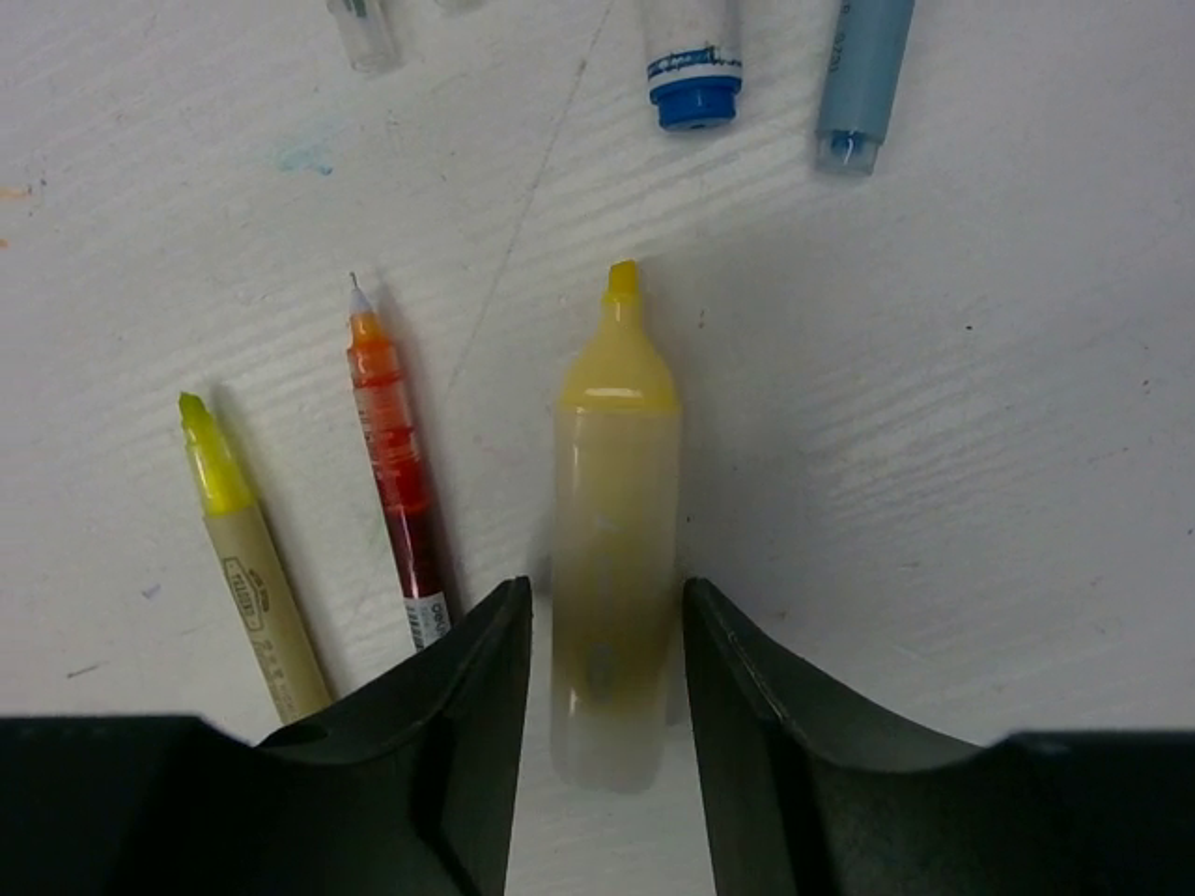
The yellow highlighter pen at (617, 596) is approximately 0.9 in in width.
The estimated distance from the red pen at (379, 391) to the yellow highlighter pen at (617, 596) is 2.4 in.
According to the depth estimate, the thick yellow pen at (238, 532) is 6.1 in from the camera.
